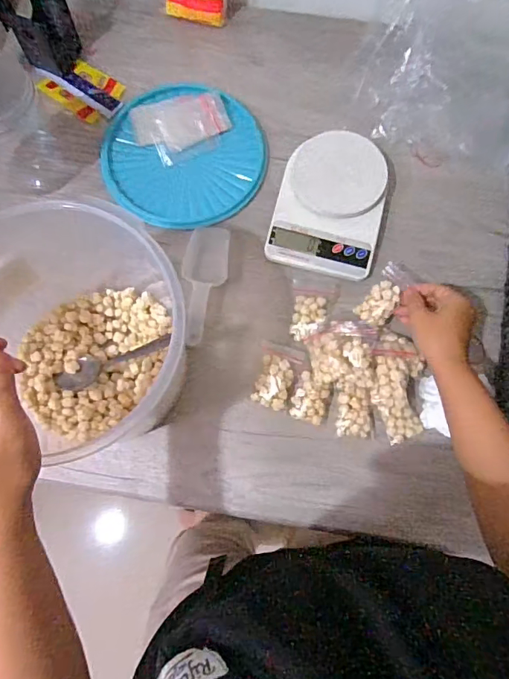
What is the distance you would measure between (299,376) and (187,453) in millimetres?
154

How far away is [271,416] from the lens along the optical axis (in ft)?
1.710

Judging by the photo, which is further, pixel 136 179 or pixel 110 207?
pixel 136 179

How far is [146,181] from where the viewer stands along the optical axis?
575 mm

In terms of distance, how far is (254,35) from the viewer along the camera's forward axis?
2.134 ft

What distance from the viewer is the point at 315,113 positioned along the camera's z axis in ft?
1.982

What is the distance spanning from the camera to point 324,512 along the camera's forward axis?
1.627 ft

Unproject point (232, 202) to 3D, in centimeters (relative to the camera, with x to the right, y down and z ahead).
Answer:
(-2.8, -17.4, 56.9)

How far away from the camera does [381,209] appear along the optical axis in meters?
0.546

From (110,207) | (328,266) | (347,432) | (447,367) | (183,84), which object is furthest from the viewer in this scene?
(183,84)

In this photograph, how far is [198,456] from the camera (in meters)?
0.511

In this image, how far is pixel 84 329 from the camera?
0.512m

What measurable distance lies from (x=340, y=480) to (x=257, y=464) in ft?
0.312

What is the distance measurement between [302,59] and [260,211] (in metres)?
0.250

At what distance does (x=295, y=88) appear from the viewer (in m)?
0.618

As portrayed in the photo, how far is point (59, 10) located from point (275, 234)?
414 mm

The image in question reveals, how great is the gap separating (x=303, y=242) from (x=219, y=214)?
0.112 meters

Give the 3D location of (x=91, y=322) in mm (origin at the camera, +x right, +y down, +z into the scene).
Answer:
(-188, -19, 516)

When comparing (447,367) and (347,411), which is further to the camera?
(347,411)

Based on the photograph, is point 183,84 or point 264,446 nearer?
point 264,446

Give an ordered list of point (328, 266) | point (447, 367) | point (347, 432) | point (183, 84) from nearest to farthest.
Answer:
point (447, 367) < point (347, 432) < point (328, 266) < point (183, 84)

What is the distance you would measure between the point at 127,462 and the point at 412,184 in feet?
1.627

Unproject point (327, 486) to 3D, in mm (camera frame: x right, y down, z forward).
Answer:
(82, 165, 504)
